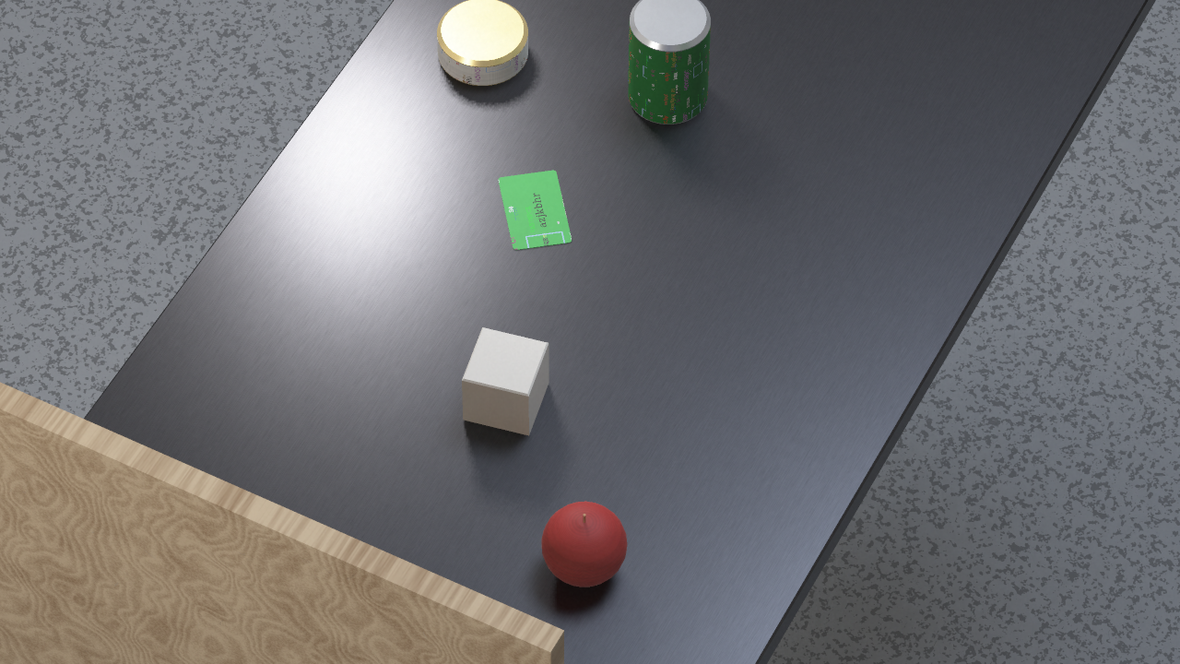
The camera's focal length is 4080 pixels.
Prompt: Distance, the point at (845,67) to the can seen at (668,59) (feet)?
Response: 0.7

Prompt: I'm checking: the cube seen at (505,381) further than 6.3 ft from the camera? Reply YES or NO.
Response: YES

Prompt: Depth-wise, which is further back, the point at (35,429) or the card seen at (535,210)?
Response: card seen at (535,210)

